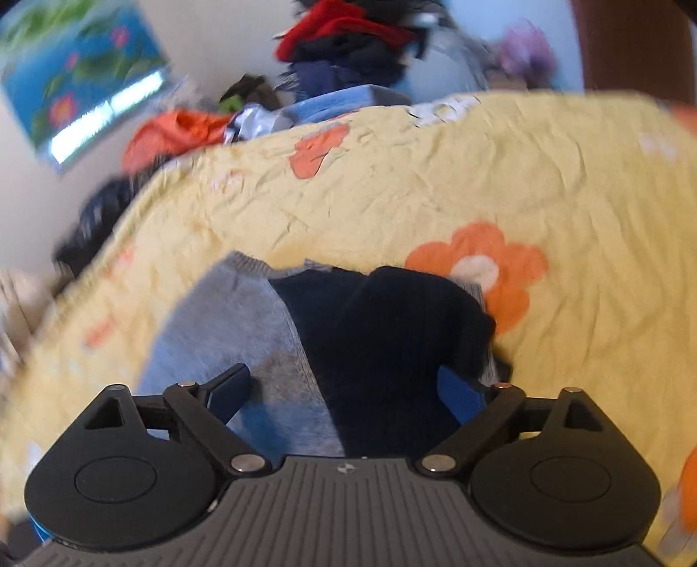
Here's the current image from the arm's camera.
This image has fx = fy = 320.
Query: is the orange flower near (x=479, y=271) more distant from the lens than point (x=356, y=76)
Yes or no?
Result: no
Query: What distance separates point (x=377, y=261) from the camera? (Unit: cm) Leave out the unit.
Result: 23.1
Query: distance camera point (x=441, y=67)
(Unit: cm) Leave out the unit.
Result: 121.1
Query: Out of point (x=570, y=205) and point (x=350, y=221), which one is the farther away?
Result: point (x=350, y=221)
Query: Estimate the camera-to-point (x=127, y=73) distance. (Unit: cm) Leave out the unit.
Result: 149.1
